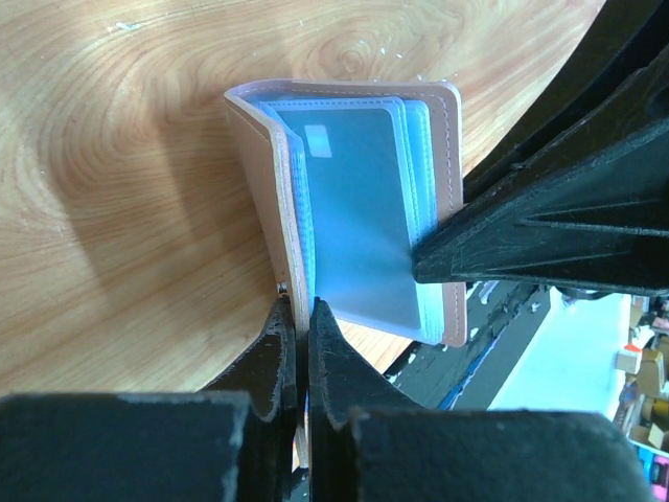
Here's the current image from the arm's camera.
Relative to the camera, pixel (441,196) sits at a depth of 5.6 inches.
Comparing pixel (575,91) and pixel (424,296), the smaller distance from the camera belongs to pixel (575,91).
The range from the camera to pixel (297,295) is 4.7 inches.
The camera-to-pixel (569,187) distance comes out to 5.2 inches.
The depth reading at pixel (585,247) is 5.9 inches.
